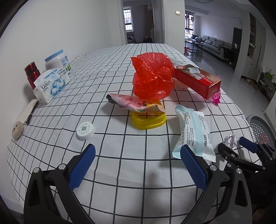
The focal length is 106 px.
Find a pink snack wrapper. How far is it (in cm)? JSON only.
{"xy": [134, 102], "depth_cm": 19.8}
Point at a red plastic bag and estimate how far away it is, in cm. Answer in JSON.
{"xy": [152, 77], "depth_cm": 17.1}
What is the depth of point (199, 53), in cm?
297.6
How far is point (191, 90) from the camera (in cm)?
26.8
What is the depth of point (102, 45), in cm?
129.5
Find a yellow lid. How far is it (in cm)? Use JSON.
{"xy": [148, 120], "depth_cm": 18.8}
